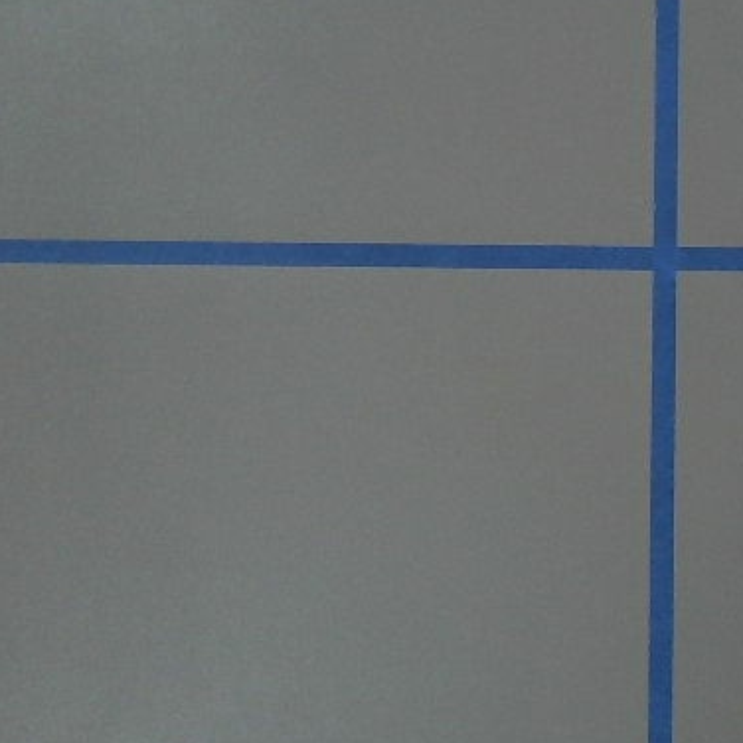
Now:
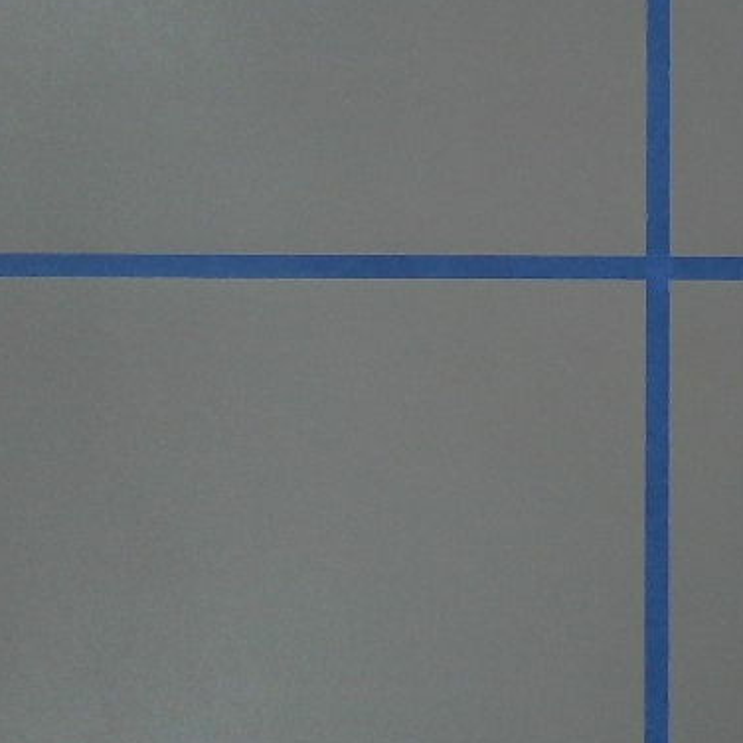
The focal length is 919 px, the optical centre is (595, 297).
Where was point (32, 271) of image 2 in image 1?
[32, 257]
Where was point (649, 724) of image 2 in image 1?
[652, 718]
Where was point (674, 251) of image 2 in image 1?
[681, 242]
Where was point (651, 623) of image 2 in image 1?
[655, 616]
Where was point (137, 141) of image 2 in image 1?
[139, 126]
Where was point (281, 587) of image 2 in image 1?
[282, 578]
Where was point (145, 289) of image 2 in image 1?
[146, 276]
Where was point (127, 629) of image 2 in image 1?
[127, 619]
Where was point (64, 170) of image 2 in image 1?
[65, 156]
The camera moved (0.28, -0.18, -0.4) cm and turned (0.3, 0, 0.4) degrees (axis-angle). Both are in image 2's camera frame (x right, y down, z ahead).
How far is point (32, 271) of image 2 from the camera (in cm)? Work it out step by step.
Match in image 1: (32, 257)
Lens distortion: small
Corrected for the turn = (32, 257) rotated by (-0.3, 0, -0.4) degrees = (32, 266)
Disparity in y = 266 − 271 = -5 px, too small to triangulate
Estimated depth ≈ 39.3 cm
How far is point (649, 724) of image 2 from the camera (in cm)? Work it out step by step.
Match in image 1: (652, 718)
Lens distortion: small
Corrected for the turn = (652, 718) rotated by (-0.3, 0, -0.4) degrees = (655, 723)
Disparity in x = 655 − 649 = 6 px, too small to triangulate
Estimated depth ≈ 38.0 cm
